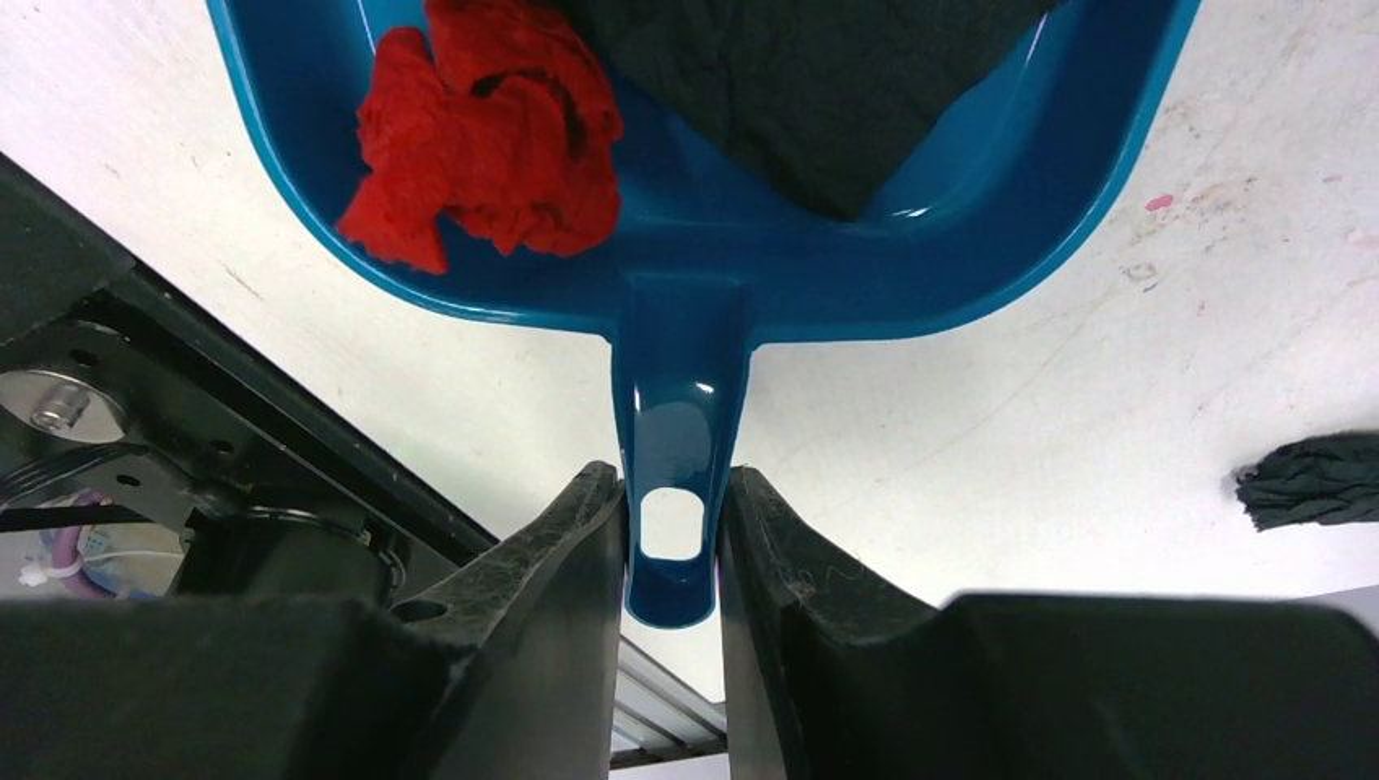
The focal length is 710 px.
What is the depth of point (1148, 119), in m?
0.09
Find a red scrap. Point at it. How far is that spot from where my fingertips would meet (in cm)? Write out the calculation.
Where the fingertips would meet: pixel (670, 475), depth ≈ 14.9 cm
Red scrap: pixel (490, 122), depth ≈ 8.1 cm
Ahead = object depth - fingertip depth = 8.1 - 14.9 = -6.8 cm
Right of the fingertips ≈ -1.9 cm
Down from the fingertips ≈ -4.9 cm
Total distance = √(ahead² + right² + down²) = √((-6.8)² + (-1.9)² + (-4.9)²) = 8.6 cm
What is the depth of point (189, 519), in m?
0.23
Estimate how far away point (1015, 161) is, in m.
0.11
